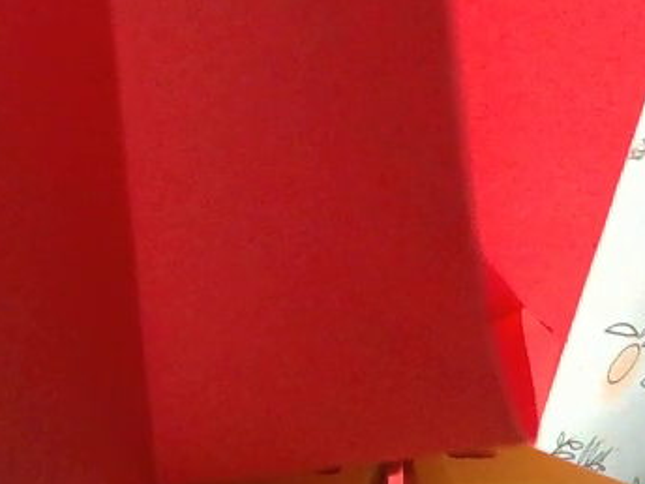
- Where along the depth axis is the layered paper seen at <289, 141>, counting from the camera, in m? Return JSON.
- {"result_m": 0.061}
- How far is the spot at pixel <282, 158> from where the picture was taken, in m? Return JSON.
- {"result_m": 0.061}
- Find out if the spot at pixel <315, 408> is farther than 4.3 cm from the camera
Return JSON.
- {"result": true}
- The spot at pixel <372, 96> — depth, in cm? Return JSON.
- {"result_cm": 6.2}
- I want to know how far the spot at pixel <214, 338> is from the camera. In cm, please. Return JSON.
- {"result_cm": 6.7}
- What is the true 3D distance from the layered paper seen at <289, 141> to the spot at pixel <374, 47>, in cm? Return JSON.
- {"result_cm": 1.1}
